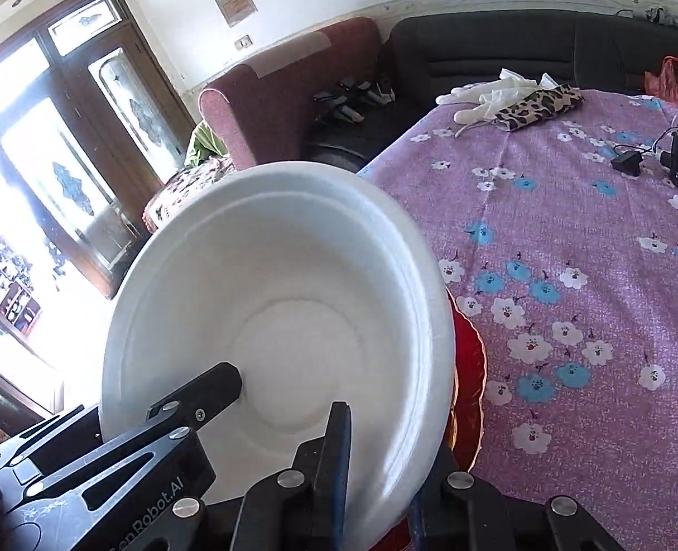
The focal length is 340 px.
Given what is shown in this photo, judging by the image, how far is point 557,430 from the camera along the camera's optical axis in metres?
0.142

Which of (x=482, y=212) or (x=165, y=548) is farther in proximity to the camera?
(x=482, y=212)

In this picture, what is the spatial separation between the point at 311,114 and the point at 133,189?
2.132 metres

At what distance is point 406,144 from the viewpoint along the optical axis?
1.372 feet

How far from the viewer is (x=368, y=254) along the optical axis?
0.122 meters

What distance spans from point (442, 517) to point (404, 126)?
1.421 meters

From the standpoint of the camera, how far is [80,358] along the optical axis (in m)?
2.054

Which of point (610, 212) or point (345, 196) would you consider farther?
point (610, 212)

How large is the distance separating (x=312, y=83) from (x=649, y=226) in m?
1.334

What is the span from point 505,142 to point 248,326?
0.366 metres

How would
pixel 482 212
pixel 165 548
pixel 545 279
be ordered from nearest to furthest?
pixel 165 548 → pixel 545 279 → pixel 482 212

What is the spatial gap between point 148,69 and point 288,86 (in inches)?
90.58

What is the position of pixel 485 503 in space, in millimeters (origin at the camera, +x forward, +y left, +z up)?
(58, -32, -49)

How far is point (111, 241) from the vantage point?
100.85 inches

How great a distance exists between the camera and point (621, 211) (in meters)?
0.224

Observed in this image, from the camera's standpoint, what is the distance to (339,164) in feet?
4.113

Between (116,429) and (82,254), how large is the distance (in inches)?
119.44

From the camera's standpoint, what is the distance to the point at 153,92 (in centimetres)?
248.9

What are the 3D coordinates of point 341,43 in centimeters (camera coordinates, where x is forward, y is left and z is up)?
(131.3, 1.6, 107.1)

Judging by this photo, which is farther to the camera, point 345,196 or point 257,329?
point 257,329

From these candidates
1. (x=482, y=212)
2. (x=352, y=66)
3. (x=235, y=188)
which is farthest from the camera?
(x=352, y=66)

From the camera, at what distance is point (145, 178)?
103.79 inches

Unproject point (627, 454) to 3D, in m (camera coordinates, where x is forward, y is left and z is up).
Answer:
(0.113, -0.151, -0.088)
